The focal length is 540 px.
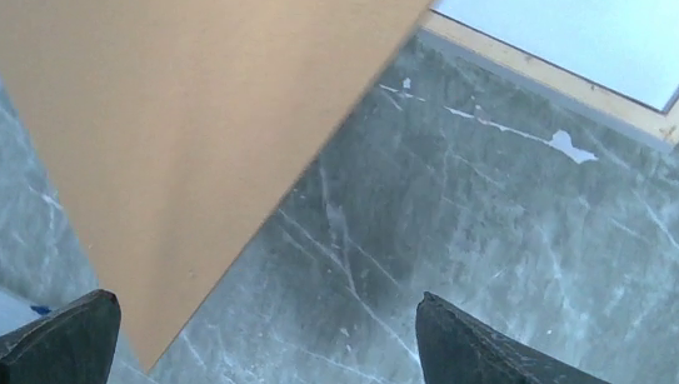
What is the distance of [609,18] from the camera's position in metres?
0.42

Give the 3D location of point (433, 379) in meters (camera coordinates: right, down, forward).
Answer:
(0.022, 0.044, 0.127)

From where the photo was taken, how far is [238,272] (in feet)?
1.49

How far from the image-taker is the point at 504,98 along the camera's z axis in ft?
1.41

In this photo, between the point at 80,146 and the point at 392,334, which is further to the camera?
the point at 392,334

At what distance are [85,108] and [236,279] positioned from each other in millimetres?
223

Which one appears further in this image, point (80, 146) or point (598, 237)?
point (598, 237)

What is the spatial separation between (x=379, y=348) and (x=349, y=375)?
3.2 centimetres

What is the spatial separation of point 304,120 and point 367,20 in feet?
0.13

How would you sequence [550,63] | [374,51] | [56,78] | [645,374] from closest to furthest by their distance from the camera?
1. [374,51]
2. [56,78]
3. [645,374]
4. [550,63]

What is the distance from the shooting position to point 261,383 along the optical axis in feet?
1.40

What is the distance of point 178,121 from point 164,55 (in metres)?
0.03

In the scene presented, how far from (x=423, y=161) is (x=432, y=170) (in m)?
0.01

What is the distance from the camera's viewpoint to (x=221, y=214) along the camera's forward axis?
0.697 feet

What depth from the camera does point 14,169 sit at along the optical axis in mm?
561

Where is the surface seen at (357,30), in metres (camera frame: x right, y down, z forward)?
(0.005, -0.052, 0.181)

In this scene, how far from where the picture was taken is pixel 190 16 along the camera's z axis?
0.749 feet

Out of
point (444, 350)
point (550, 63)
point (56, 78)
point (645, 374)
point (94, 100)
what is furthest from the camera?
point (550, 63)

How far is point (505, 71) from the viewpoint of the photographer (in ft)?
1.42

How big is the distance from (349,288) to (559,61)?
231mm

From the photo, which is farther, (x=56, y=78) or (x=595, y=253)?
(x=595, y=253)

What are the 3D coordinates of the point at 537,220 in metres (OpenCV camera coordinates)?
(0.140, 0.021, 0.399)

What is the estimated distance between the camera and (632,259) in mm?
377
